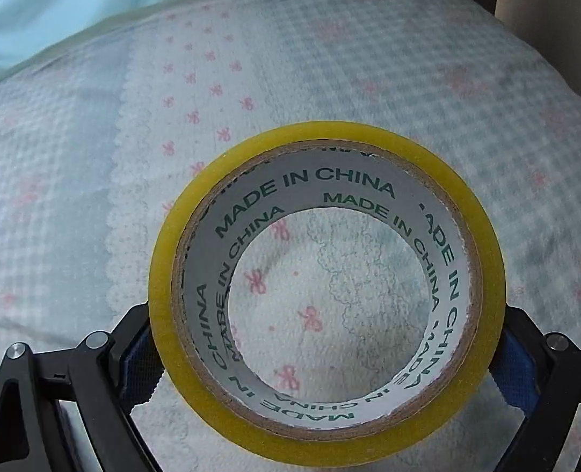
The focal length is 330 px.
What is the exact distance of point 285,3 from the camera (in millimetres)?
338

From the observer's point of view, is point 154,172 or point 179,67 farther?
point 179,67

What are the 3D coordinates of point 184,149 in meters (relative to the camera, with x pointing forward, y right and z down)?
(0.246, -0.085, -0.066)

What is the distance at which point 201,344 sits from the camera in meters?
0.084

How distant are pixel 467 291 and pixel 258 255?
14.2 cm

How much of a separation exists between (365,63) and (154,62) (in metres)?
0.230

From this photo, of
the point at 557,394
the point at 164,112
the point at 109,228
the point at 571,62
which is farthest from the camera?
the point at 571,62

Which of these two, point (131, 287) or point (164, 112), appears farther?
point (164, 112)

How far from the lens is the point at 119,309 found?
0.634 ft

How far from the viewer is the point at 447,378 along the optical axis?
0.070 metres

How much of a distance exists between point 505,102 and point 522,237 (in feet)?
0.465

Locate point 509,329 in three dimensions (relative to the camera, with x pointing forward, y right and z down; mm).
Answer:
(74, 59, 29)

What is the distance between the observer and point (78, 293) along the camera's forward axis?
0.199 metres

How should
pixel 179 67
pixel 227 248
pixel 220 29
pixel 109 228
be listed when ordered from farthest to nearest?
pixel 220 29
pixel 179 67
pixel 109 228
pixel 227 248

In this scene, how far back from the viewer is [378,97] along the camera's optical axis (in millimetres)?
252

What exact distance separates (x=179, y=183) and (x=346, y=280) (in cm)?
13.7

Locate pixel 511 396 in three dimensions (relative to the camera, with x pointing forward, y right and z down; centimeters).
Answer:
(6.9, 5.8, 4.8)

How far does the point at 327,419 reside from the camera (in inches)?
2.91

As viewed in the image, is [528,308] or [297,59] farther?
[297,59]

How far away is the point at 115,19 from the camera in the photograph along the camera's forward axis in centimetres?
39.0

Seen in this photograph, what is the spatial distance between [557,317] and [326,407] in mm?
174

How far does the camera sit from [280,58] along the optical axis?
0.288 metres

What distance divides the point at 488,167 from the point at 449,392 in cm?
19.9
